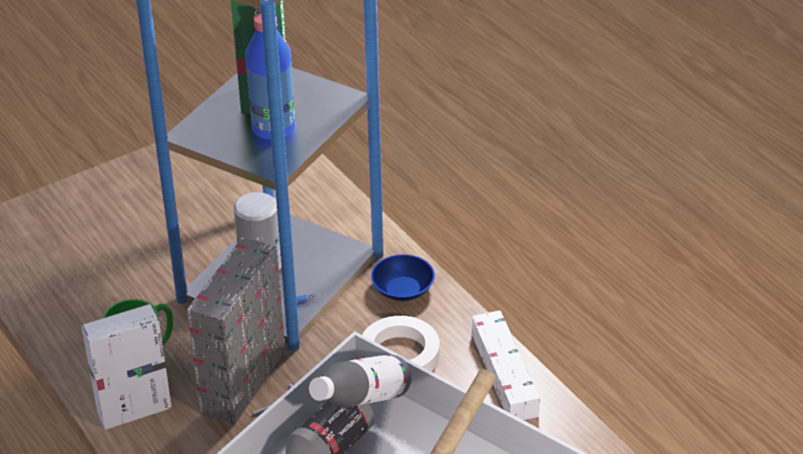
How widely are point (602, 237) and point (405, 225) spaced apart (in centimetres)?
43.8

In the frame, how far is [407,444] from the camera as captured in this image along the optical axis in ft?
7.814

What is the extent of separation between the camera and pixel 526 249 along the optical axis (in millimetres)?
3793

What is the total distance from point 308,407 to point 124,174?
25.28 inches

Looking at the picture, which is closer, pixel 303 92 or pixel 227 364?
pixel 227 364

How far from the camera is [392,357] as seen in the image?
2372mm

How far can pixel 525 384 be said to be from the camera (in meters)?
2.417

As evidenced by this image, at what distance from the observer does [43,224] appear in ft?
9.050

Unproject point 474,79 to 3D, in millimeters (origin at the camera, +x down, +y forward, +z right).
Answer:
(-365, 4284, 182)

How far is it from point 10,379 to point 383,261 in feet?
3.901

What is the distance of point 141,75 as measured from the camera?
4.321m

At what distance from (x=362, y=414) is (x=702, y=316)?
1.444 meters

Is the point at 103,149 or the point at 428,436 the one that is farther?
the point at 103,149

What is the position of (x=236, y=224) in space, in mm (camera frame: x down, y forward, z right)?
(-4, 2579, -247)

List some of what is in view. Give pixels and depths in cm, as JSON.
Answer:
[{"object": "box", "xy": [506, 365], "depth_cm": 244.6}]

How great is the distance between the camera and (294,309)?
97.62 inches

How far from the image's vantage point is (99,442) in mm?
2397
